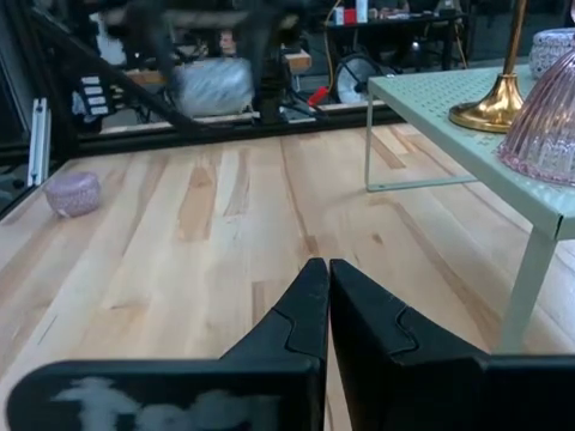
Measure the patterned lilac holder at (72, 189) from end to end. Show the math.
Actual size ≈ 5.8 cm
Edge pixels: (72, 172), (72, 217)
Size in the image = 217 - 172 = 45 px
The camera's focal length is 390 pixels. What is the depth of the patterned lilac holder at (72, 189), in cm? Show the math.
Distance = focal length × actual size / size in the image = 390 × 5.8 / 45 = 50.3 cm
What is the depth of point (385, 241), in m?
0.393
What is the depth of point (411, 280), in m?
0.338
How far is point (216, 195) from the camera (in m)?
0.512
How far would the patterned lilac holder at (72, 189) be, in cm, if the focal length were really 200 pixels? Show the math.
Distance = focal length × actual size / size in the image = 200 × 5.8 / 45 = 25.8 cm
